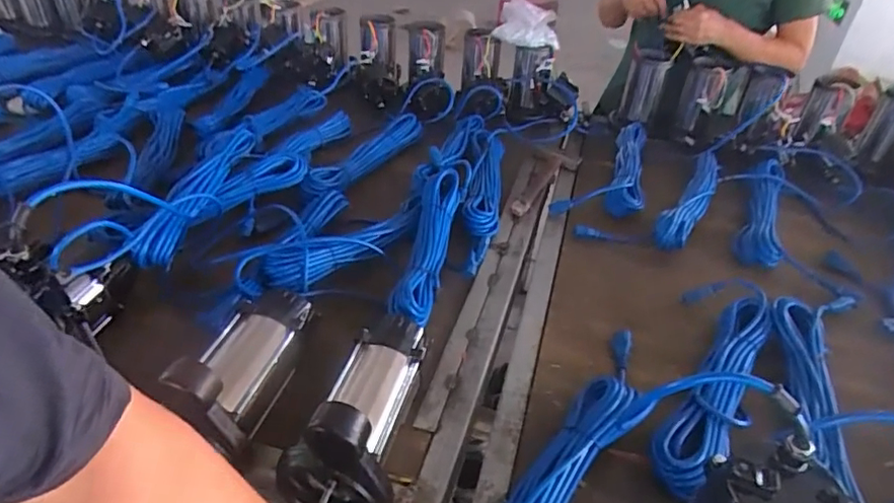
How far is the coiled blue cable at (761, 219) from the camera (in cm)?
108.7
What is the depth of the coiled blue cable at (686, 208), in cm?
109.1
